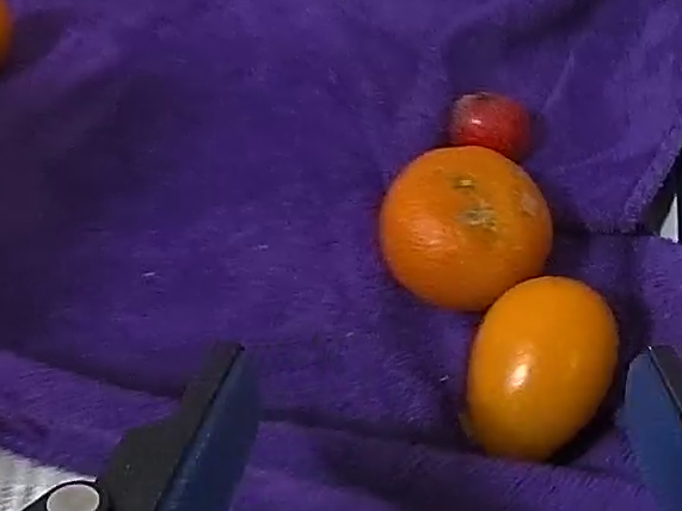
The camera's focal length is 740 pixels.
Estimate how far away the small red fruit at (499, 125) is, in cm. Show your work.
Physical span: about 2.3 cm
Edges: (450, 114), (532, 133)
Span in pixels = sqrt((532 - 450)^2 + (133 - 114)^2) = 84 px
Depth = focal length * physical span / span in pixels = 740 * 2.3 / 84 = 20.3 cm
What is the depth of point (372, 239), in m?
0.194
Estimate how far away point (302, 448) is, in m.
0.130
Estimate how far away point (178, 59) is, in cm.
25.1
